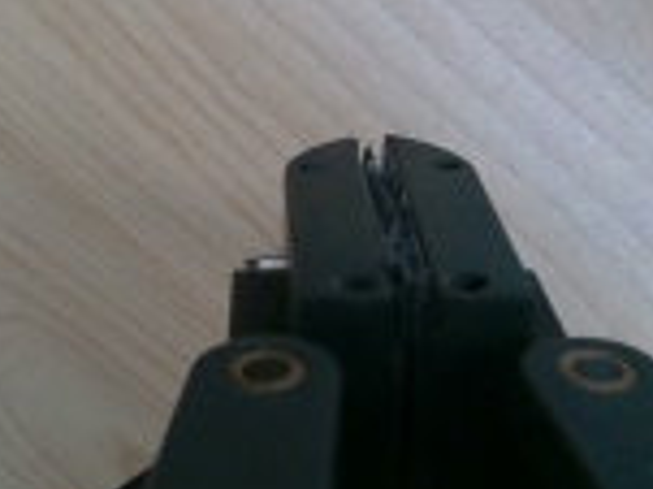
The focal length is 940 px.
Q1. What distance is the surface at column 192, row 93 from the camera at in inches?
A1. 8.1

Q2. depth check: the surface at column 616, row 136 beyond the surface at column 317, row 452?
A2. yes

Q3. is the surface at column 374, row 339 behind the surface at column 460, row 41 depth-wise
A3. no

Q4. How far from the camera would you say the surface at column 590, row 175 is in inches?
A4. 8.0

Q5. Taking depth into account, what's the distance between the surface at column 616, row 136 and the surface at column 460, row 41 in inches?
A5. 1.5

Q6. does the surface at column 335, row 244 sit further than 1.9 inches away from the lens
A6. yes

